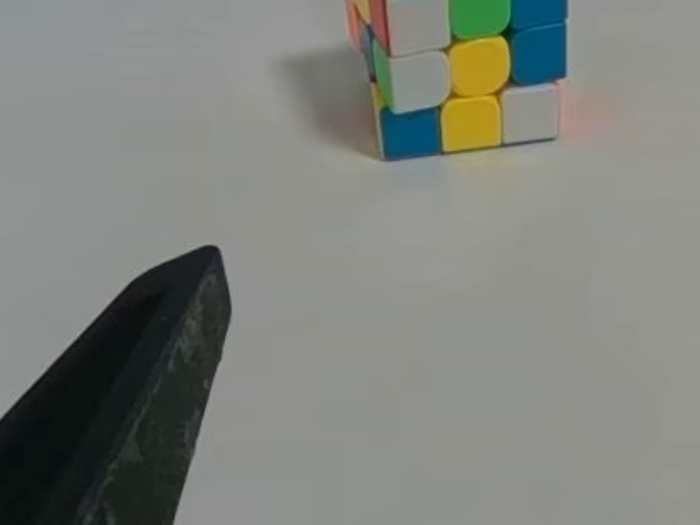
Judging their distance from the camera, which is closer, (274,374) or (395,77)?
(274,374)

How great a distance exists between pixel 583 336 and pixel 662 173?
0.256ft

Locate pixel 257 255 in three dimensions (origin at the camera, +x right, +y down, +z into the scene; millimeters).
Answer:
(-25, -2, 325)

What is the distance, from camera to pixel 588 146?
13.61 inches

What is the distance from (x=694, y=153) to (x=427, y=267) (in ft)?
0.322

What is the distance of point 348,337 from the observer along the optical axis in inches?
11.47

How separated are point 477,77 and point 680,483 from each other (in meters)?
0.149

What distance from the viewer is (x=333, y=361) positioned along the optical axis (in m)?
0.285

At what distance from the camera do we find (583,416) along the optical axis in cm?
25.8

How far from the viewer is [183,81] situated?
0.409m

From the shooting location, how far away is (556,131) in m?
0.351

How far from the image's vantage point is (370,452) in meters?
0.260

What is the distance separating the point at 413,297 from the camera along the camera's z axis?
0.987 ft

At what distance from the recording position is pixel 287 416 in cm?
27.3

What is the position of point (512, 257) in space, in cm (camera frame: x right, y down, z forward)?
(4.8, -0.1, 30.8)

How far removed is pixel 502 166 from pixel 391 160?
0.119 ft

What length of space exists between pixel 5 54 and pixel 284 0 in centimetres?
10.7

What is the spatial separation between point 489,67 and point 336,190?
61 mm

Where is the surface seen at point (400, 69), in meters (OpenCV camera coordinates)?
(0.017, -0.058, 0.330)

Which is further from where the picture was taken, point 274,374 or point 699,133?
point 699,133
